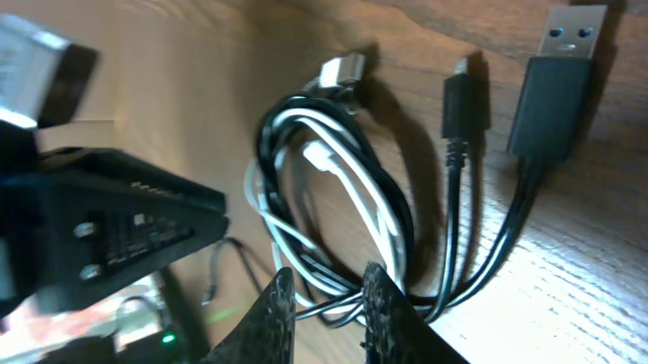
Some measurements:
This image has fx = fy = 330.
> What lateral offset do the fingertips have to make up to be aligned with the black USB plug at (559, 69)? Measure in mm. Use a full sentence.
Measured sideways from the fingers, the position of the black USB plug at (559, 69) is 63 mm to the right.
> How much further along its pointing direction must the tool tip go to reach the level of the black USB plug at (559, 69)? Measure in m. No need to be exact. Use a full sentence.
Moving straight along its axis, the tool tip reaches the level of the black USB plug at (559, 69) after 0.02 m.
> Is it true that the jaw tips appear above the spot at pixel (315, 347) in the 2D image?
Yes.
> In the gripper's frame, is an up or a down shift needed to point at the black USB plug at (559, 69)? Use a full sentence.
In the end effector's frame, pointing straight at the black USB plug at (559, 69) requires the gripper to move up.
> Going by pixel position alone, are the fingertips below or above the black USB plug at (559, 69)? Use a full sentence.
The fingertips appear below the black USB plug at (559, 69) in the image.
